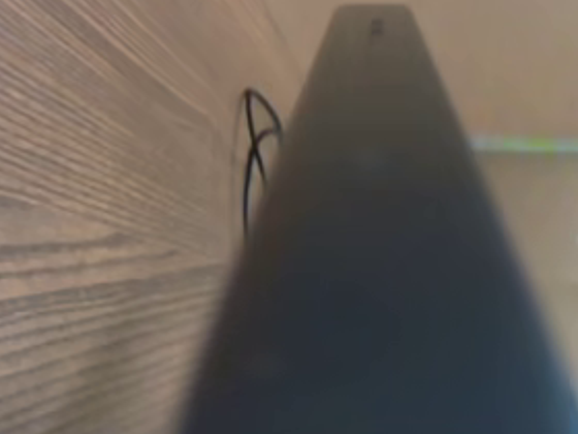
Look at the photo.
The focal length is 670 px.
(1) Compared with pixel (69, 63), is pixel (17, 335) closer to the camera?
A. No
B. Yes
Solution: B
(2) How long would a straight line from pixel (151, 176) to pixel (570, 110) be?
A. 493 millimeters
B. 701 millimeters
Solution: B
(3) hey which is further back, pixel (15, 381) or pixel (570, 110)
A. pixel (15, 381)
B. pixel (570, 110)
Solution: B
